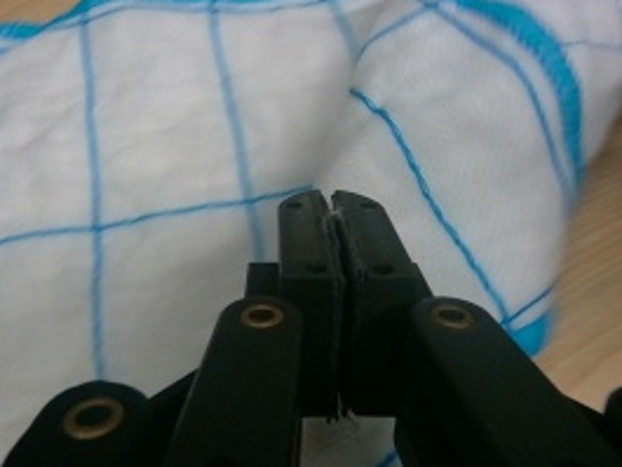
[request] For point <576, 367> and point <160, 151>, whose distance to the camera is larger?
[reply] It would be point <160, 151>.
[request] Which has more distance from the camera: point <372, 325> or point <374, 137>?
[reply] Point <374, 137> is further away.
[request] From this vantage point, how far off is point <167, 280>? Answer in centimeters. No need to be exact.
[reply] Close to 14 cm.
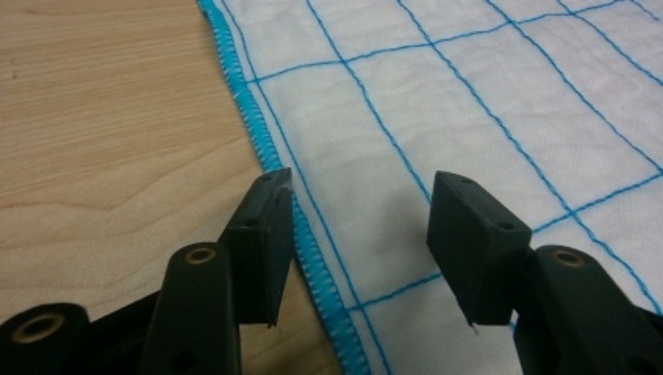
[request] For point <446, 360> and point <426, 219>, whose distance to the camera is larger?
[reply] It would be point <426, 219>.
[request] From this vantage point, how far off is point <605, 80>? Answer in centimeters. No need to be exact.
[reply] Close to 16 cm.
